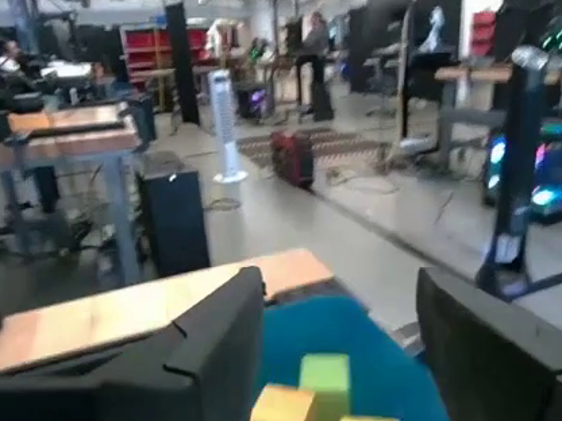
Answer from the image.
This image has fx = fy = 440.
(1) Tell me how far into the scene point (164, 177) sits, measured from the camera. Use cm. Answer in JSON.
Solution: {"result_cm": 191.6}
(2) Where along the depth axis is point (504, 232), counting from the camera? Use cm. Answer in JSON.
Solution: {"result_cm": 184.3}
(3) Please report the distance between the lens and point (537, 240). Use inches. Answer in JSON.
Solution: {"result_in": 89.6}
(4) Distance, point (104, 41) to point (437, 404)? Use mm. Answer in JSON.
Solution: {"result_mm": 5302}
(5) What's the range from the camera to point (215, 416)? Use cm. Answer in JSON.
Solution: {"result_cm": 6.7}
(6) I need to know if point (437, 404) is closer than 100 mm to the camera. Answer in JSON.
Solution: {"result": false}
